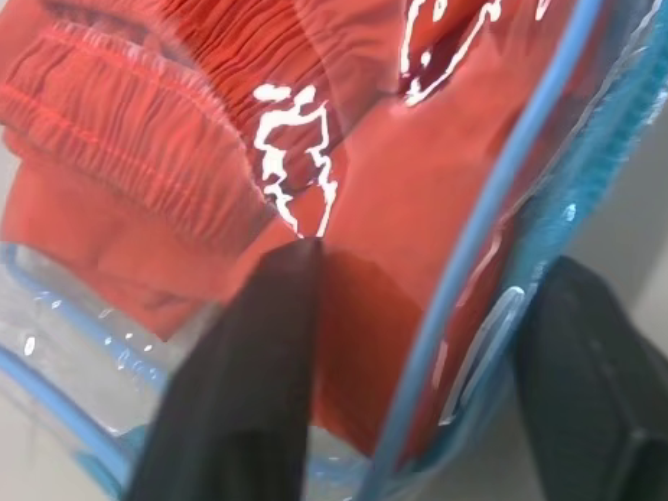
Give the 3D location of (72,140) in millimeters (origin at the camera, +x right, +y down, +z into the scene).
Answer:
(-59, -25, 131)

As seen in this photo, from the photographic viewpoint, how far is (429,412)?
0.085 meters

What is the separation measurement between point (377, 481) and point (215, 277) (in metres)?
0.058

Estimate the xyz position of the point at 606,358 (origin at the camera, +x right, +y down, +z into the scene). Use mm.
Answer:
(33, 13, 67)

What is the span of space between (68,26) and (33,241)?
54 mm

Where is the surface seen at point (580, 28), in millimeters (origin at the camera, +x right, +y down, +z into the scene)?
(36, -32, 78)

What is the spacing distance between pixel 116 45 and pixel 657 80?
4.33 inches

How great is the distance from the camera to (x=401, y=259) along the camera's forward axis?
0.299 feet

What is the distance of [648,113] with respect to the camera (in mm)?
85

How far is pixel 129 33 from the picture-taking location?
0.414 feet

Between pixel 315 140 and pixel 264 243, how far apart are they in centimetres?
2.3

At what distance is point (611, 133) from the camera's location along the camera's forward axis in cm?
8.3

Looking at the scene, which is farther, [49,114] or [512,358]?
[49,114]

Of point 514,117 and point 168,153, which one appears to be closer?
point 514,117

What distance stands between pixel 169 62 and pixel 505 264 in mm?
82

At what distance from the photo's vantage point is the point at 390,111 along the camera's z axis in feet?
0.325

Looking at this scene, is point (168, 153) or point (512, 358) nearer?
point (512, 358)

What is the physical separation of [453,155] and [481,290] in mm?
22

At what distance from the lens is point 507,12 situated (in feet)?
0.288

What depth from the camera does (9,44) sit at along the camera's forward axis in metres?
0.147

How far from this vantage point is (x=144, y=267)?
0.134 meters
